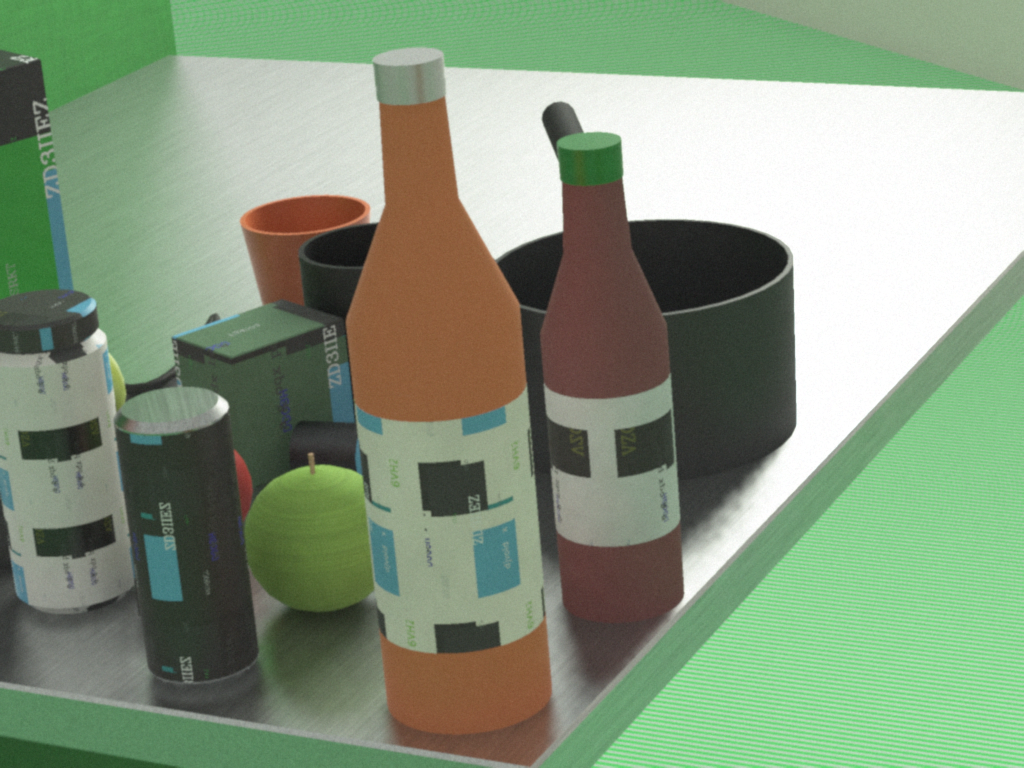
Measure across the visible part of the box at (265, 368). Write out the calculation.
True span: about 7.9 cm
Endpoints: (246, 311), (290, 439)
Span in pixels = sqrt((290 - 246)^2 + (439 - 311)^2) = 135 px
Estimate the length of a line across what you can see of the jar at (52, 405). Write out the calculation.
True span: about 16.1 cm
Endpoints: (40, 290), (76, 612)
Span in pixels = sqrt((76 - 40)^2 + (612 - 290)^2) = 324 px
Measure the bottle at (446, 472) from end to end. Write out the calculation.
True span: about 30.6 cm
Endpoints: (408, 48), (470, 733)
Span in pixels = sqrt((470 - 408)^2 + (733 - 48)^2) = 688 px
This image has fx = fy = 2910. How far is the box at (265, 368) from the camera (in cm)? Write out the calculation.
Distance from the camera = focal length * true span / span in pixels = 2910 * 7.9 / 135 = 170.3 cm
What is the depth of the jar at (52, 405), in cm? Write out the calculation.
Distance from the camera = focal length * true span / span in pixels = 2910 * 16.1 / 324 = 144.6 cm
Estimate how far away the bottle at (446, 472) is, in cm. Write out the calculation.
Distance from the camera = focal length * true span / span in pixels = 2910 * 30.6 / 688 = 129.4 cm
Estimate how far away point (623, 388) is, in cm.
135.2
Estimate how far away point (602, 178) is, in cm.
133.2
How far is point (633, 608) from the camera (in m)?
1.39
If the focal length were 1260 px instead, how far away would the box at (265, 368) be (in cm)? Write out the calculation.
Distance from the camera = focal length * true span / span in pixels = 1260 * 7.9 / 135 = 73.7 cm
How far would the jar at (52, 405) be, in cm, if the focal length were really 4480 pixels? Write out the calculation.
Distance from the camera = focal length * true span / span in pixels = 4480 * 16.1 / 324 = 222.6 cm
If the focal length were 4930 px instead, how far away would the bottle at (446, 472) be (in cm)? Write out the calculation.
Distance from the camera = focal length * true span / span in pixels = 4930 * 30.6 / 688 = 219.3 cm
